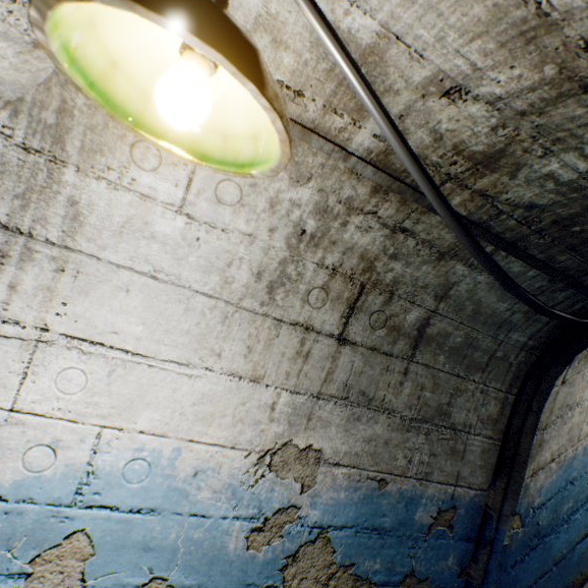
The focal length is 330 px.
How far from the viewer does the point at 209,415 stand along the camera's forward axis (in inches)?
61.4

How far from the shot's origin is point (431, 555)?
200 centimetres

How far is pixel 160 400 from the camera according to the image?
1491 millimetres

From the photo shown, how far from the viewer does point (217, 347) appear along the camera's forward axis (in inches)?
61.7

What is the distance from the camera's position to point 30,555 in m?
1.34

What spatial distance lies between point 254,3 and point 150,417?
61.5 inches

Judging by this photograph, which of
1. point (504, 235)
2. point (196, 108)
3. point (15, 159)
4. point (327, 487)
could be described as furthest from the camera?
point (327, 487)

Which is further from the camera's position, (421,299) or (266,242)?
(421,299)

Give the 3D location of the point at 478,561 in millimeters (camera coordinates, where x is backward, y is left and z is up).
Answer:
(-2079, -1221, -1764)

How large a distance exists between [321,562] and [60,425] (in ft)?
4.91

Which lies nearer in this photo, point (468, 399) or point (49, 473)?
point (49, 473)

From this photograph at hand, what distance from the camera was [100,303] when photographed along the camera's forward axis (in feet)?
4.62

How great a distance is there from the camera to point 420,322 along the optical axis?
1868mm

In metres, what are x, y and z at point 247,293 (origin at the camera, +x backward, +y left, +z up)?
(-1.58, 0.22, 0.00)

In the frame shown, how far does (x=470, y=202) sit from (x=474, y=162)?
0.74 feet

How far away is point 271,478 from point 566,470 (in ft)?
7.79

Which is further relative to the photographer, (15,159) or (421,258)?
(421,258)

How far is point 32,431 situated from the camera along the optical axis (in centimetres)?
134

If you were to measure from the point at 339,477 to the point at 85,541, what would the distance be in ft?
3.93

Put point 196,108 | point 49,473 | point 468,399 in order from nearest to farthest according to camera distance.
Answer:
1. point 196,108
2. point 49,473
3. point 468,399

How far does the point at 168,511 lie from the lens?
1.51m

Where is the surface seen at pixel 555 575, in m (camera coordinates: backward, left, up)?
(-2.39, -2.01, -2.16)

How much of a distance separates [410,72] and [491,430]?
2222 mm
